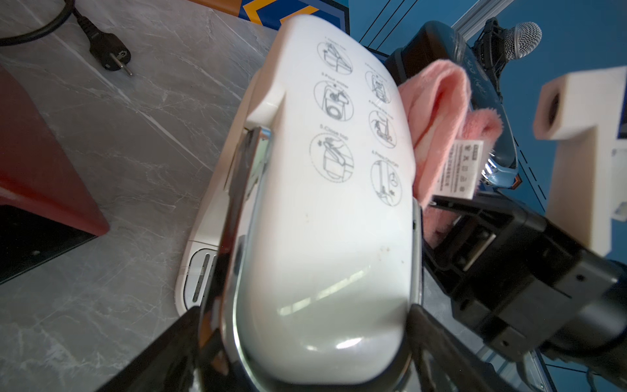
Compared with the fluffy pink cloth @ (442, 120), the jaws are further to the left in the image.
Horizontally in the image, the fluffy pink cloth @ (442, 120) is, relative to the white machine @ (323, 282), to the right.
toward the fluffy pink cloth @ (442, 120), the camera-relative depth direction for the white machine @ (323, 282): farther
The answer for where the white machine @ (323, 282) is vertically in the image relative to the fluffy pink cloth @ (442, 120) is down.
